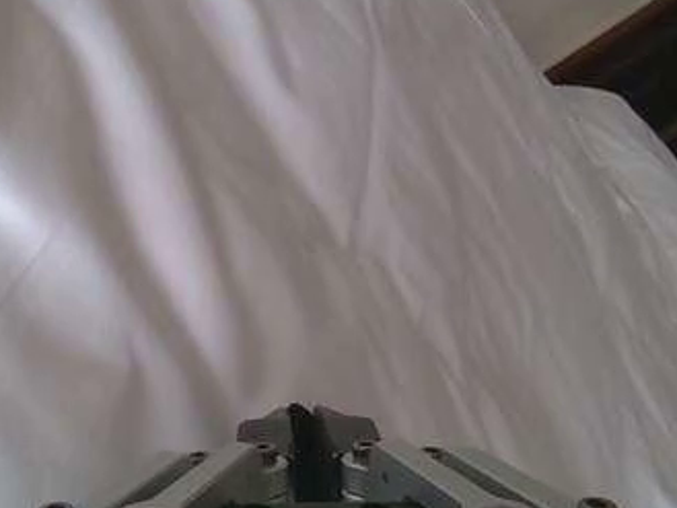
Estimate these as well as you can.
Query: How far off is the point at x=568, y=17 from the point at x=472, y=346?
(a) 138.7 in (b) 728.4 in (c) 419.1 in (d) 241.1 in
Result: (a)
Query: Depth to the point at x=317, y=124, please.
(a) 7.9 in (b) 4.1 in (c) 2.2 in (d) 15.0 in
Result: (d)
Query: Depth order question: does the point at x=568, y=17 come after the point at x=439, y=66 going away from the camera?
(a) Yes (b) No
Result: (a)
Query: From the point at x=474, y=147, how far is the point at x=317, y=124?
(a) 10.9 in (b) 19.3 in
Result: (a)
Query: Now determine: the point at x=472, y=346 or the point at x=620, y=7, which is farther from the camera?
(a) the point at x=620, y=7 (b) the point at x=472, y=346
Result: (a)
